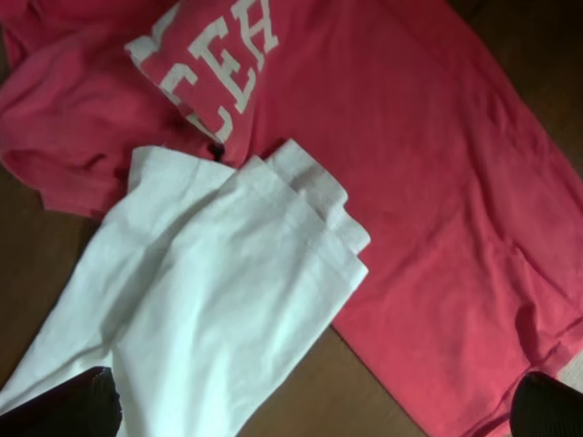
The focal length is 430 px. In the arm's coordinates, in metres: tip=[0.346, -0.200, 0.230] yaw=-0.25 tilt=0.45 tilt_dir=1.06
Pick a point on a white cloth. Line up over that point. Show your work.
White cloth: pixel (220, 271)
Where the gripper would land: (278, 285)
Gap right in the picture: about -0.041 m
Gap up in the picture: about 0.010 m
Picture right, in the arm's axes = (cos(yaw), sin(yaw)) = (cos(-0.25), sin(-0.25)) = (0.969, -0.247)
Picture up, in the arm's axes = (-sin(yaw), cos(yaw)) = (0.247, 0.969)
Move = gap right * picture right + gap up * picture up = -0.041 * (0.969, -0.247) + 0.010 * (0.247, 0.969) = (-0.037, 0.020) m
New position = tip + move = (0.346, -0.200) + (-0.037, 0.020) = (0.309, -0.180) m
Length of the move = sqrt((-0.037)^2 + 0.020^2) = 0.042 m
Lined up already (within 0.02 m)? 0.042 >= 0.02, so no
